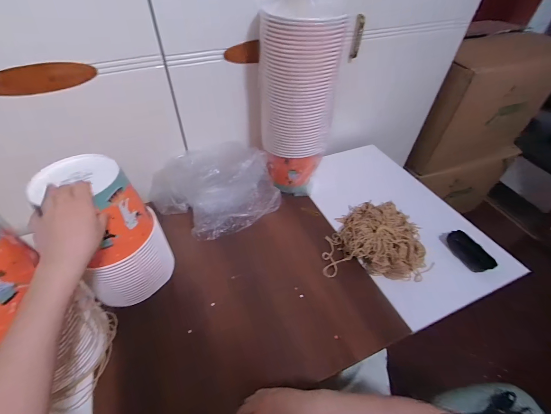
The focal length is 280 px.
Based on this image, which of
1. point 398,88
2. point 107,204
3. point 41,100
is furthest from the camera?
point 398,88

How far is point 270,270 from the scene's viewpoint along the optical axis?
2.106 feet

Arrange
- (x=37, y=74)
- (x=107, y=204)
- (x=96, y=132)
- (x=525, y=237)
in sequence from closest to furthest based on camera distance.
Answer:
(x=107, y=204) → (x=37, y=74) → (x=96, y=132) → (x=525, y=237)

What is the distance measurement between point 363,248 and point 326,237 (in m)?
0.10

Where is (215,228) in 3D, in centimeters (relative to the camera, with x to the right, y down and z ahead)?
(-14.8, 5.2, 68.3)

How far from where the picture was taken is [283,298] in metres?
0.59

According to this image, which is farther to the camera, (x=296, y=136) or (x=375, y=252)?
(x=296, y=136)

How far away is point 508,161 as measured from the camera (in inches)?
68.50

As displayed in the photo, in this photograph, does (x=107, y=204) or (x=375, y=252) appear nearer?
(x=107, y=204)

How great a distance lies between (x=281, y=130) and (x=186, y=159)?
245mm

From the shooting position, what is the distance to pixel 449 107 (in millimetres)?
1063

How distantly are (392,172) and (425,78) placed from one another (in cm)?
40.9

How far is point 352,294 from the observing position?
0.59 metres

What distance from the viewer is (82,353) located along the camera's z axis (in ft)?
1.52

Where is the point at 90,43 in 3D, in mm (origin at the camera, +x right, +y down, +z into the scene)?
(-570, -504, 854)

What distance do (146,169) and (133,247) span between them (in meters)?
0.48

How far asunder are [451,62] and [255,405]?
3.732 ft

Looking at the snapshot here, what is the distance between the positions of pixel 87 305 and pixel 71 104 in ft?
1.82

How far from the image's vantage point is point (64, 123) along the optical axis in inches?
29.06

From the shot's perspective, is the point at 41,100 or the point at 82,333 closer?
the point at 82,333

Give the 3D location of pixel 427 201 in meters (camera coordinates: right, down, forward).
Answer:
(0.479, -0.017, 0.873)

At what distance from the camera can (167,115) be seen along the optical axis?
2.862ft

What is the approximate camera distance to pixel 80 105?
74.5cm
